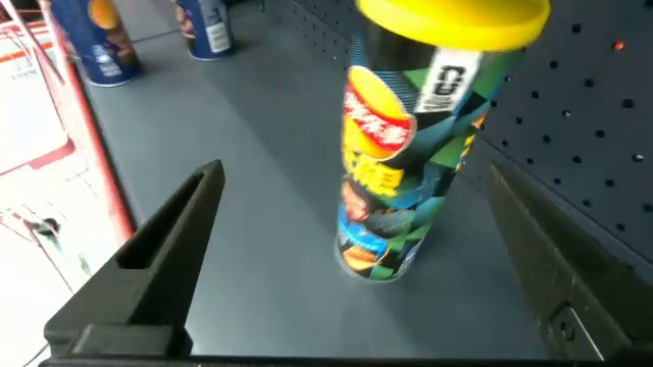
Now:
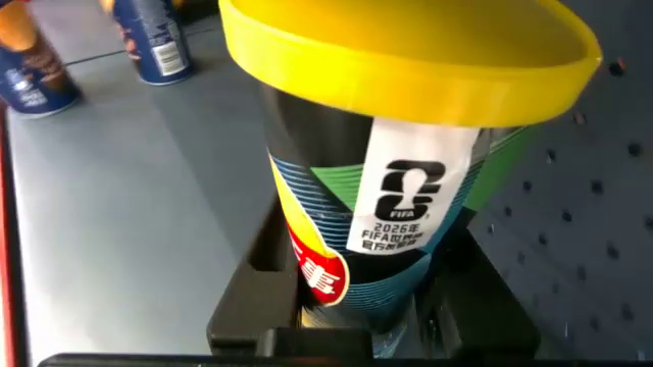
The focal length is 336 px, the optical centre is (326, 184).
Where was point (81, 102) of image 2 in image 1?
[143, 74]
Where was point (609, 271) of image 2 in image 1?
[577, 177]
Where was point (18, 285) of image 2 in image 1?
[129, 206]
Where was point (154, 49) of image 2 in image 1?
[208, 28]
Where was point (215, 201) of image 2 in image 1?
[270, 148]
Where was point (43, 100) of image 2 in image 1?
[117, 72]
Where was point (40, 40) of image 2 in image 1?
[120, 20]
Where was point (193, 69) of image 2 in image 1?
[233, 48]
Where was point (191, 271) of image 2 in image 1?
[259, 197]
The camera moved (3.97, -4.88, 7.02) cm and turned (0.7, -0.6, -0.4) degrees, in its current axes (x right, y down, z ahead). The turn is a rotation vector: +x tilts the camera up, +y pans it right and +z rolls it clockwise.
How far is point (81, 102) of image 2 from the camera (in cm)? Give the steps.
Match in image 1: (143, 74)
Lens distortion: small
Without the rotation = (143, 74) rotated by (-0.7, 0.6, 0.4) degrees = (149, 78)
Parallax in x = 149 - 81 = 68 px
Pixels from centre = 149 - 326 = -177 px
Depth = (focal length * move right - pixels from centre * move ahead) / parallax = (336 * 3.97 - (-177) * 7.02) / 68 = (1333.92 - (-1242.54)) / 68 = 2576.46 / 68 = 37.9 cm
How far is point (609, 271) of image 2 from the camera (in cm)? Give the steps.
Match in image 1: (577, 177)
Lens distortion: small
Without the rotation = (577, 177) rotated by (-0.7, 0.6, 0.4) degrees = (583, 183)
Parallax in y = 183 - 271 = -88 px
Pixels from centre = 183 - 184 = -1 px
Depth = (focal length * move down - pixels from centre * move ahead) / parallax = (336 * (-4.88) - (-1) * 7.02) / (-88) = (-1639.68 - (-7.02)) / (-88) = -1632.66 / (-88) = 18.6 cm
